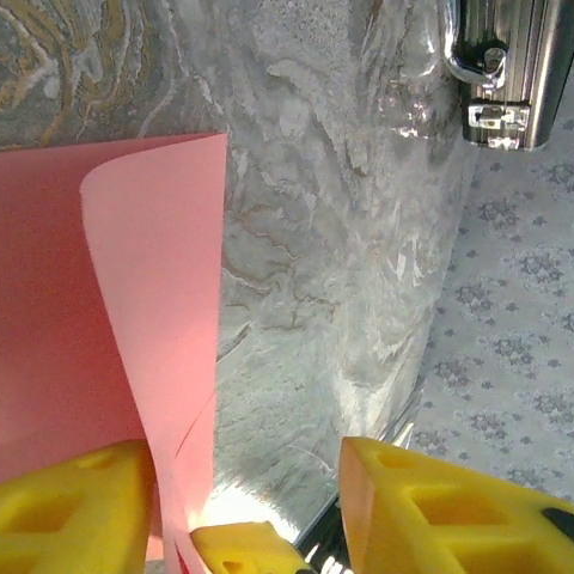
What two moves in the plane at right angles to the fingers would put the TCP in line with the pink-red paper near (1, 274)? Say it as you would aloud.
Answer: five centimetres left / three centimetres up
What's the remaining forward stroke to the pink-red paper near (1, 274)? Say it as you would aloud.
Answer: two centimetres
